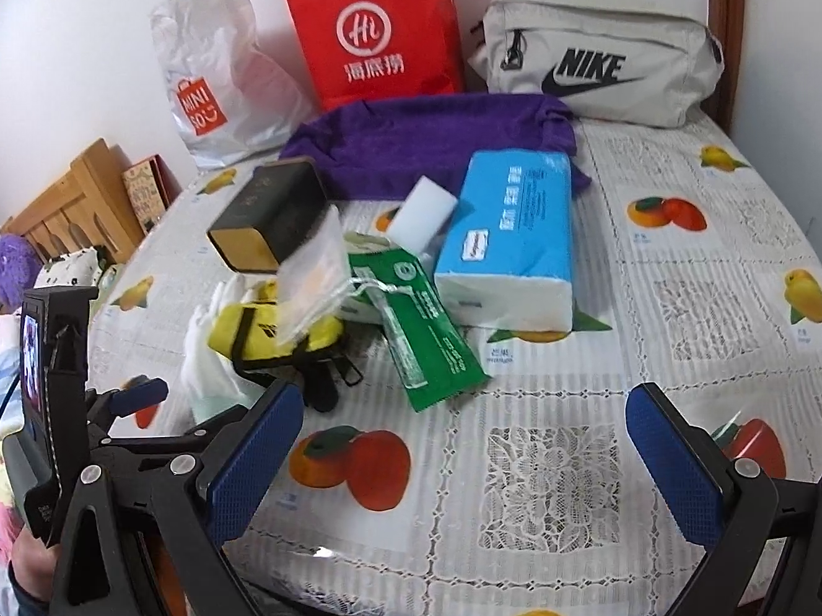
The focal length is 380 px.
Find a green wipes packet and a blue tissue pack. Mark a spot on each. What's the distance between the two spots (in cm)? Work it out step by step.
Green wipes packet: pixel (434, 360), depth ≈ 23.4 cm
Blue tissue pack: pixel (503, 268), depth ≈ 23.3 cm
Gap across the image ≈ 7.2 cm
Depth gap = 23.4 - 23.3 = 0.1 cm
Straight-line distance = √(gap across the image² + depth gap²) = √(7.2² + 0.1²) = 7.2 cm
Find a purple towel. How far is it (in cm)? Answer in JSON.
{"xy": [372, 150], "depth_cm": 48.2}
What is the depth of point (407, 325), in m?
0.245
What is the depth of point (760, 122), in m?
0.478
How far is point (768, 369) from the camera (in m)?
0.205
